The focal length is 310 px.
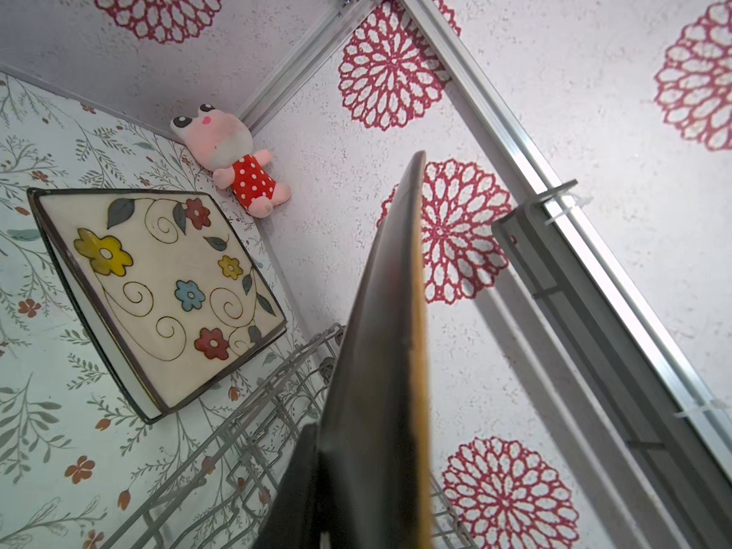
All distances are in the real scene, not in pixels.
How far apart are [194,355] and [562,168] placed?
495 mm

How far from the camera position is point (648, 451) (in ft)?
1.02

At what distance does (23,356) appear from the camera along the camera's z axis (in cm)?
21.6

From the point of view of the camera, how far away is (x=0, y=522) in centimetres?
17.6

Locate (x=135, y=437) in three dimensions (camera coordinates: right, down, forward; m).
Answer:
(-0.200, 0.132, 0.255)

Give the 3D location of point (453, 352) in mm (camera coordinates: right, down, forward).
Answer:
(131, 110, 485)

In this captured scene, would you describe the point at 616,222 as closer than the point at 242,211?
Yes

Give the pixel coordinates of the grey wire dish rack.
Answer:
(212, 456)

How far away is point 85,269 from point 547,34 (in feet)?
1.96

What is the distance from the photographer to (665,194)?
1.270 ft

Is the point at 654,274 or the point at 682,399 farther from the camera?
the point at 654,274

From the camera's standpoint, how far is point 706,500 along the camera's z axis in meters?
0.29

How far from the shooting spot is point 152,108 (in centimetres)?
49.5

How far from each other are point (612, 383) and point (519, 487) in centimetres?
23.4

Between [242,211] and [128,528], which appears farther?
[242,211]

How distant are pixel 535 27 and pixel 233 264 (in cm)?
51.5

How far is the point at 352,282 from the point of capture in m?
0.54

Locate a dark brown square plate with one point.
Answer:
(382,356)

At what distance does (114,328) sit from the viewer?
0.783 feet

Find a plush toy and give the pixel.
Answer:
(234,161)
